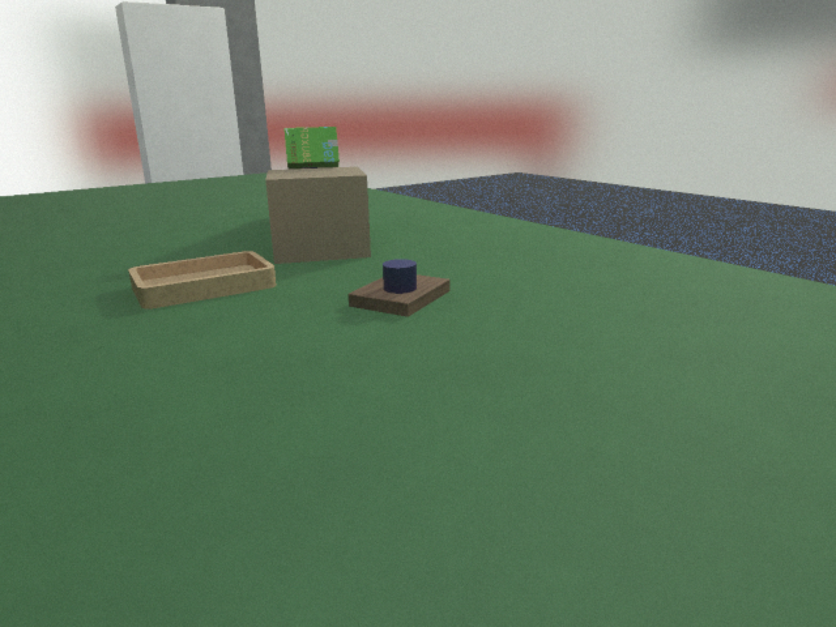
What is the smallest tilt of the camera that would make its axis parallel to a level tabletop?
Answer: 20 degrees.
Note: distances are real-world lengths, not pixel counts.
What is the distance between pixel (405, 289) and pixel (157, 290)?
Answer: 0.22 meters.
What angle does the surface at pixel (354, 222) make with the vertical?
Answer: 0 degrees.
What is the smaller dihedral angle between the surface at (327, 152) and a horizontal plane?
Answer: 64 degrees.
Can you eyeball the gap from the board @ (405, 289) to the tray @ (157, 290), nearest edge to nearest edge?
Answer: 0.10 meters.
